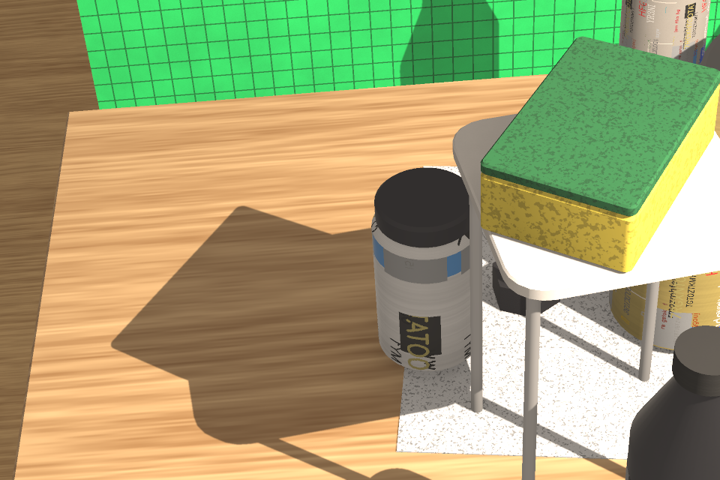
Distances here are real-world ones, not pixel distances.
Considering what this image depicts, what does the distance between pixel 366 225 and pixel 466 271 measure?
16.8 centimetres

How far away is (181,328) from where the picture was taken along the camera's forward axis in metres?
0.943

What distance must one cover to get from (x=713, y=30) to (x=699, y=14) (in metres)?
0.324

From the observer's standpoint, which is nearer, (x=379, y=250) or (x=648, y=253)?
(x=648, y=253)

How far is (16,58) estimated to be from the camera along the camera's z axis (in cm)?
283.2

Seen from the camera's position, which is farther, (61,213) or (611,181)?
(61,213)

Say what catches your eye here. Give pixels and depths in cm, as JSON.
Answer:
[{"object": "jar", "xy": [423, 268], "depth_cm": 84.0}]

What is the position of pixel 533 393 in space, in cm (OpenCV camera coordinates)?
(8.3, 7.3, 71.6)

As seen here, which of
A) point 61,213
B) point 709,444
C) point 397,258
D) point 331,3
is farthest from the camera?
point 331,3

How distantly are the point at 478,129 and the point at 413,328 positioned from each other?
165 mm

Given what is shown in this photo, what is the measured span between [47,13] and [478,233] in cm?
230.8

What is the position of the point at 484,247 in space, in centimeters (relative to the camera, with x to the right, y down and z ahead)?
(8.2, 0.5, 98.4)

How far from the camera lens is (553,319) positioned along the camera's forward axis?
3.050ft

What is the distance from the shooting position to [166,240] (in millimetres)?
1009

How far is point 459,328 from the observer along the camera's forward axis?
0.878 m

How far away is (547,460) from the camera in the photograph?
0.846m

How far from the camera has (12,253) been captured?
2405 millimetres

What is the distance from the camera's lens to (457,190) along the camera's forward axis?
0.849 m
